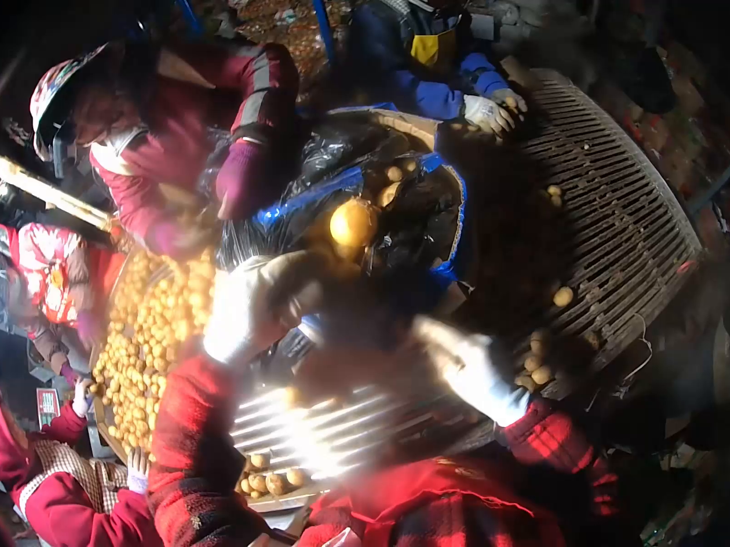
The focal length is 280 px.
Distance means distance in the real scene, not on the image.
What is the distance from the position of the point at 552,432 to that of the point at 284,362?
380 millimetres

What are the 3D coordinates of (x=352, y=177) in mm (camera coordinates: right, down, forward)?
(-19, -143, 404)

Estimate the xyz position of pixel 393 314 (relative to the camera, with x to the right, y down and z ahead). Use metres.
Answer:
(0.036, 0.050, 0.347)

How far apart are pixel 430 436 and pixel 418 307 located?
1.090ft

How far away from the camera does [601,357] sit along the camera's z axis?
1.379 feet

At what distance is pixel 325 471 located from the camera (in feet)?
1.613

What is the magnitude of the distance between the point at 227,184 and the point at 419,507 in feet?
1.556

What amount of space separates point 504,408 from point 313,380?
0.271 meters

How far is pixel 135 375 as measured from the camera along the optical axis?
0.651m

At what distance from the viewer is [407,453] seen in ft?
1.597

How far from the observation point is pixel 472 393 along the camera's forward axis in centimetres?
28.1

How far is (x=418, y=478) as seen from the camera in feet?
0.776

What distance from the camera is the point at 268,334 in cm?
24.7

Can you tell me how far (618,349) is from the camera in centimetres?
41.6

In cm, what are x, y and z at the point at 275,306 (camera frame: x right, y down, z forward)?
(-8.3, 2.9, 25.0)

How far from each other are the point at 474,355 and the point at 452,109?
2.029 feet

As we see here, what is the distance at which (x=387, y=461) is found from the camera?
486mm

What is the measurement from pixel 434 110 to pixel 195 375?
0.753m
